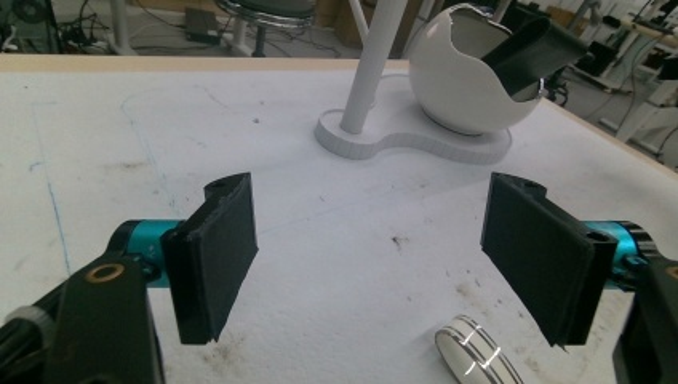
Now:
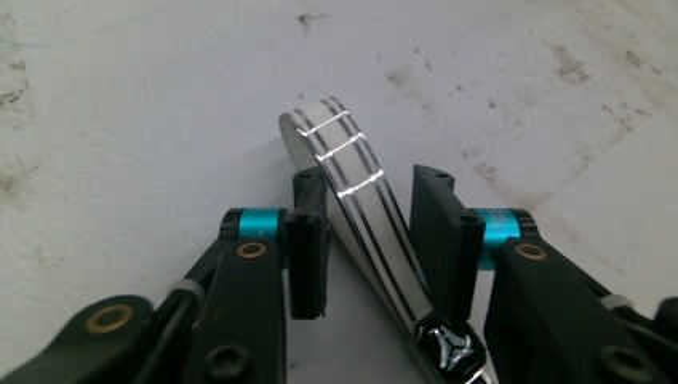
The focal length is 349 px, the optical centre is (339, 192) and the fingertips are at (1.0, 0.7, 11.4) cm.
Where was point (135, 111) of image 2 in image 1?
[302, 298]
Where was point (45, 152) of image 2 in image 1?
[246, 327]
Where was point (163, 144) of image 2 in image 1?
[328, 328]
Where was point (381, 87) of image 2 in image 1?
[455, 296]
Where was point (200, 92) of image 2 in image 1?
[343, 287]
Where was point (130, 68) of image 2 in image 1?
[291, 263]
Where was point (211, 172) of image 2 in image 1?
[366, 353]
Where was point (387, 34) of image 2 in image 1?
[448, 257]
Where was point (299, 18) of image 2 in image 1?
[393, 239]
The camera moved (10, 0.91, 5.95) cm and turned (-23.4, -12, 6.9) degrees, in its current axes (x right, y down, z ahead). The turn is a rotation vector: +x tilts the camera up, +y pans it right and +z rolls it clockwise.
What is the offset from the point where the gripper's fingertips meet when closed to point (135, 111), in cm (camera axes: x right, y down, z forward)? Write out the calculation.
Same point in image 1: (302, 298)
Lens distortion: small
Corrected for the turn = (302, 298) rotated by (23.4, 12, -6.9) degrees = (380, 151)
Shift in x = 380 - 135 = 245 px
Pixels from centre = 380 - 339 = 41 px
Depth = (focal length · move right - pixels from centre · move ahead) / shift = (349 · 10 - 41 · 5.95) / 245 = (3490 - 243.95) / 245 = 3246.05 / 245 = 13.2 cm
Right of the camera = (x - centre x) · depth / focal length = (135 - 339) · 13.2 / 349 = -7.7 cm
Down from the camera = (y - centre y) · depth / focal length = (111 - 192) · 13.2 / 349 = -3.1 cm
Offset = (right, down, depth) - fingertips = (-7.7, -3.1, 13.2) - (1.0, 0.7, 11.4) = (-8.7, -3.8, 1.8) cm
Between the fingers? no
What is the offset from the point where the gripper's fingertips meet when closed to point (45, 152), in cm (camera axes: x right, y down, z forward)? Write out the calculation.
Same point in image 1: (246, 327)
Lens distortion: small
Corrected for the turn = (246, 327) rotated by (23.4, 12, -6.9) degrees = (333, 181)
Shift in x = 333 - 45 = 288 px
Pixels from centre = 333 - 339 = -6 px
Depth = (focal length · move right - pixels from centre · move ahead) / shift = (349 · 10 - (-6) · 5.95) / 288 = (3490 - (-35.7)) / 288 = 3525.7 / 288 = 12.2 cm
Right of the camera = (x - centre x) · depth / focal length = (45 - 339) · 12.2 / 349 = -10.3 cm
Down from the camera = (y - centre y) · depth / focal length = (152 - 192) · 12.2 / 349 = -1.4 cm
Offset = (right, down, depth) - fingertips = (-10.3, -1.4, 12.2) - (1.0, 0.7, 11.4) = (-11.3, -2.1, 0.8) cm
Between the fingers? no
